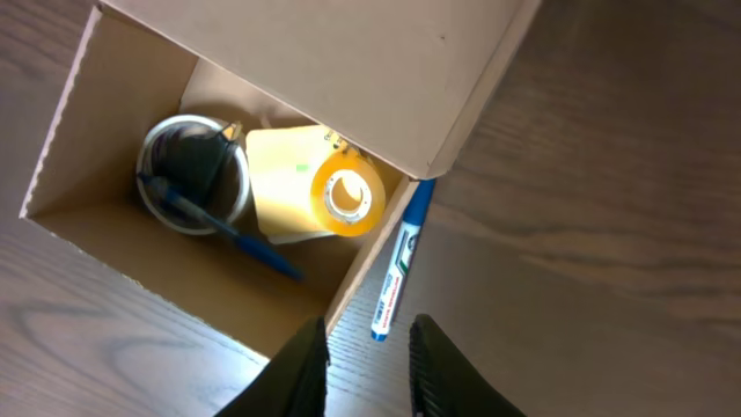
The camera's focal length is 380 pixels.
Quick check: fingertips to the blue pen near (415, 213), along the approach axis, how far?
About 7.1 in.
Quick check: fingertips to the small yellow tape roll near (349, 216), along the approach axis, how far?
About 6.5 in.
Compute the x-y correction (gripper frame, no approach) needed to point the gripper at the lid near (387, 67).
Right: 0.4 in, up: 2.2 in.
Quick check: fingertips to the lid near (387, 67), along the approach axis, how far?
About 5.2 in.
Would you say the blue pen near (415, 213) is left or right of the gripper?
Right.
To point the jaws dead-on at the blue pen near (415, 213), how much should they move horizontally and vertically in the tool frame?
Right: 1.4 in, down: 2.0 in.
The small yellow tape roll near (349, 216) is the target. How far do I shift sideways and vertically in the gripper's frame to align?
Left: 0.5 in, down: 1.7 in.
